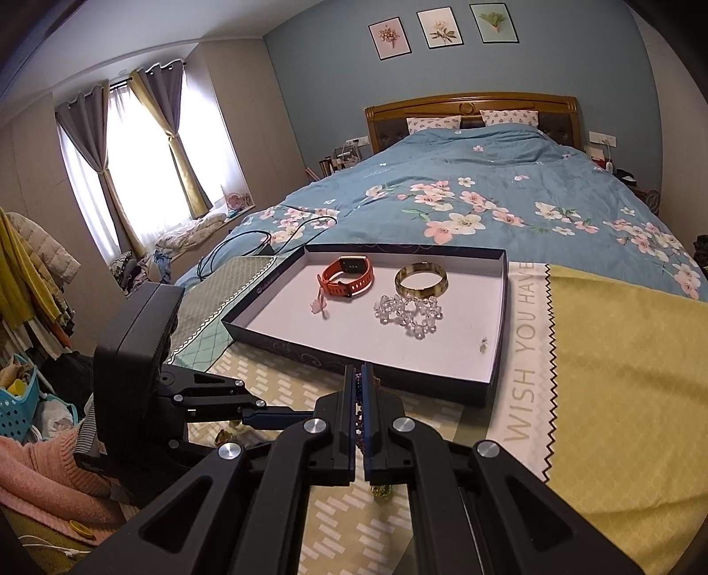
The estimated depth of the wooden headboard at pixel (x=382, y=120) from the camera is 1957 millimetres.
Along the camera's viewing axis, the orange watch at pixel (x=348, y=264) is 360 millimetres out.
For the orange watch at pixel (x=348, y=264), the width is 70 millimetres.
